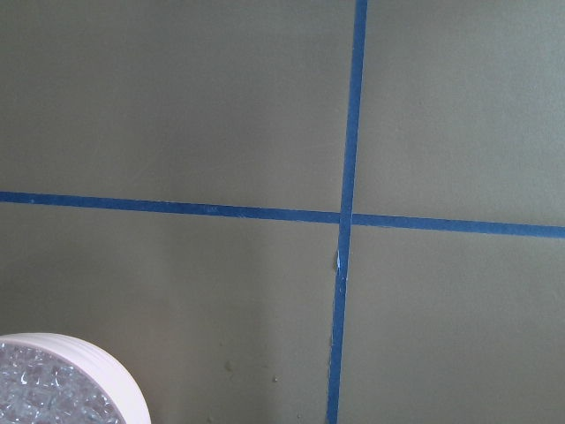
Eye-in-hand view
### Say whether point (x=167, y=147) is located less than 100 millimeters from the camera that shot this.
No.

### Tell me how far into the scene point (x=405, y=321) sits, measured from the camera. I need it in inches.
14.4 inches.

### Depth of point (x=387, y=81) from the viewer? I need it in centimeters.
36.1 centimeters.

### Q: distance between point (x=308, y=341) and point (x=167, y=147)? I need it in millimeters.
218 millimeters.

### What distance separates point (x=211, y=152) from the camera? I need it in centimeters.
37.0 centimeters.

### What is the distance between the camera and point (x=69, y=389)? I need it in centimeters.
33.0 centimeters.

